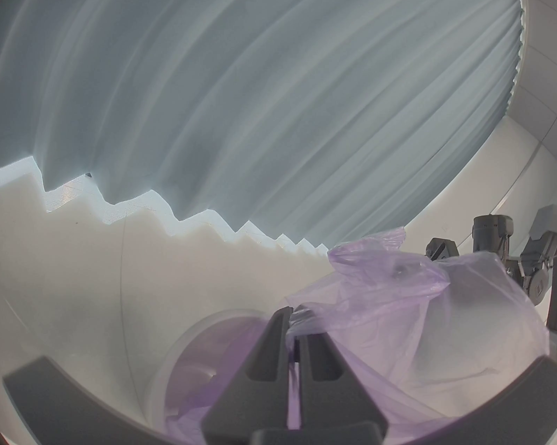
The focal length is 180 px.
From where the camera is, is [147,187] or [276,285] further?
[276,285]

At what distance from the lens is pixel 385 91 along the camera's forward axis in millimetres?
452

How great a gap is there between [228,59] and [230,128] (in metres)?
0.16

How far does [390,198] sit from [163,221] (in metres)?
1.21

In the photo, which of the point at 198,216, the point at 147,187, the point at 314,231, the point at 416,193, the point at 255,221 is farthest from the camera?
the point at 416,193

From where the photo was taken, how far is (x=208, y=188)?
18.45 inches

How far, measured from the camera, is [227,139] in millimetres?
395

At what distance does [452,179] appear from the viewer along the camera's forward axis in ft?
4.71

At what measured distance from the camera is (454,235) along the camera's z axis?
1.40 meters

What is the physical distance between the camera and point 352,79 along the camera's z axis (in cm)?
41.0

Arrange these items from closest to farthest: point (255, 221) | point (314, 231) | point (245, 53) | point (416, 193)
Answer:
1. point (245, 53)
2. point (255, 221)
3. point (314, 231)
4. point (416, 193)

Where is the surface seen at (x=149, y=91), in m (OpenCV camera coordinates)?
(-0.243, -0.240, 0.247)

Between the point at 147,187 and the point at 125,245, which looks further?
the point at 147,187

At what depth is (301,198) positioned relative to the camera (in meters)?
0.71

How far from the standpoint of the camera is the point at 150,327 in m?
0.29

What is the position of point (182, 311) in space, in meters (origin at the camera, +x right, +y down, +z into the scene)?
(-0.221, 0.205, 0.366)

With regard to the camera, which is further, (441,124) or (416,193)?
(416,193)

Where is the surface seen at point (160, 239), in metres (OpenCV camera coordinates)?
(-0.325, 0.048, 0.452)

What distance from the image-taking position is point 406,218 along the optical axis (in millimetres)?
1545

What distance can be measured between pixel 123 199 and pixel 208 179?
0.776ft

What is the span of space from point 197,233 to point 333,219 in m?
0.68

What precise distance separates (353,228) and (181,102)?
1.13 metres

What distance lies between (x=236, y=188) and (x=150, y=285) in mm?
384
